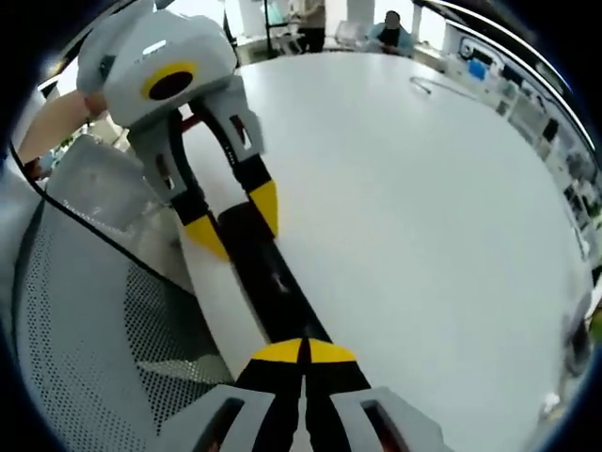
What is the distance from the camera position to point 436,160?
205 mm

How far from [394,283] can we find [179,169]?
0.179 meters

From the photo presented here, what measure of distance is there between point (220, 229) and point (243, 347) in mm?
97

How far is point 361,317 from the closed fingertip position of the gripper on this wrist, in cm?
3.4

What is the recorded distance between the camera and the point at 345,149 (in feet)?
0.697

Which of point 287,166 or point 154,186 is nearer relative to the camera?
point 154,186

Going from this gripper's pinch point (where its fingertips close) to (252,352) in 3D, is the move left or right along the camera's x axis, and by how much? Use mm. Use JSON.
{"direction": "left", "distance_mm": 48}

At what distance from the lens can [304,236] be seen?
0.166 m

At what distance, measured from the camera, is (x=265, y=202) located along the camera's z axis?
137 millimetres

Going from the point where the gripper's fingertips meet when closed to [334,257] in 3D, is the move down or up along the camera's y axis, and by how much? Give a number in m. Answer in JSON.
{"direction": "up", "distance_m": 0.043}

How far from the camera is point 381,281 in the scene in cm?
14.7

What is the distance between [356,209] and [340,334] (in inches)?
4.29

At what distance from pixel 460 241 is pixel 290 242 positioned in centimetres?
17.1

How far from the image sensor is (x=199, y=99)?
0.090 meters

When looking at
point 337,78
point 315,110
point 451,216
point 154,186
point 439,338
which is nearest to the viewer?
point 154,186

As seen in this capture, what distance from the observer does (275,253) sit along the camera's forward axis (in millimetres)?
147

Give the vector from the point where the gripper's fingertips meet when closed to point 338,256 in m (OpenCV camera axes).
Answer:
(0.017, -0.044, 0.030)

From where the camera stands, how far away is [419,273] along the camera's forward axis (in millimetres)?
146

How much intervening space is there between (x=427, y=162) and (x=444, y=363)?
22.7 centimetres

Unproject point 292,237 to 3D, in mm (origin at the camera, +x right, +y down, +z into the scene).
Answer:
(-9, -4, 167)

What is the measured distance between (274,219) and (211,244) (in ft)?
0.166

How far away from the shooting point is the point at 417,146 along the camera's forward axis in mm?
216

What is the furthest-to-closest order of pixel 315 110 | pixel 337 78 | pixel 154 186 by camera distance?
pixel 337 78 > pixel 315 110 > pixel 154 186

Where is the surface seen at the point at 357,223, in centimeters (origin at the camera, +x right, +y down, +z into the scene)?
(4.9, -1.7, 16.9)

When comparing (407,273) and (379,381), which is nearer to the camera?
(379,381)

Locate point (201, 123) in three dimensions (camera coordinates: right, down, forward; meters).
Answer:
(-0.176, -0.208, 0.269)

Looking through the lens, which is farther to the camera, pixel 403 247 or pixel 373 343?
pixel 403 247
